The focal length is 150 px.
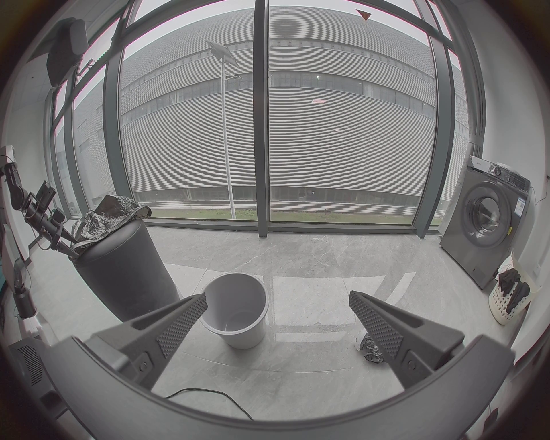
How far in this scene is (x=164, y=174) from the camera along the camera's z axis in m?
1.070

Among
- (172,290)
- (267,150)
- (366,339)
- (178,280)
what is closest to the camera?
(366,339)

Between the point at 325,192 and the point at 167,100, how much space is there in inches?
56.56

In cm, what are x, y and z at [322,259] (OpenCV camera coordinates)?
(30.3, 25.1, 91.0)

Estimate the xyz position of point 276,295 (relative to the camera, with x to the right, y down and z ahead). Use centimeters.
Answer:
(0.7, 37.2, 69.3)

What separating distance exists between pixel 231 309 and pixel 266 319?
0.531 feet

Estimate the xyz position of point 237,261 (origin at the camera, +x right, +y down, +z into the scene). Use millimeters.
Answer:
(-236, 254, 893)

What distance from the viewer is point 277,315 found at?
60.0 cm

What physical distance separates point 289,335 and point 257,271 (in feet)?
1.267

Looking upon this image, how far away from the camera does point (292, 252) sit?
3.177 ft

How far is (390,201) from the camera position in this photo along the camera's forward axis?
1077 millimetres

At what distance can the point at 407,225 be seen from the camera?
3.806 ft

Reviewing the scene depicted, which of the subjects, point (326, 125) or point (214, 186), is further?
point (214, 186)

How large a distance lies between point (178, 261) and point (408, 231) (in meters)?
1.922

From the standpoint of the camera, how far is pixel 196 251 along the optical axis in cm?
95.7

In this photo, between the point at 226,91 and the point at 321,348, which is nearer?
the point at 321,348

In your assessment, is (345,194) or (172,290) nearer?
(172,290)

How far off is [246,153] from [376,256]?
1170 millimetres

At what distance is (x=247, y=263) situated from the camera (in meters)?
0.881

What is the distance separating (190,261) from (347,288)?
0.948 m

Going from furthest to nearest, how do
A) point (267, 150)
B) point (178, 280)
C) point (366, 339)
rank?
point (267, 150), point (178, 280), point (366, 339)

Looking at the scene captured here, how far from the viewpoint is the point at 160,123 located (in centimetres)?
87.1

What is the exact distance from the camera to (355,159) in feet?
3.102
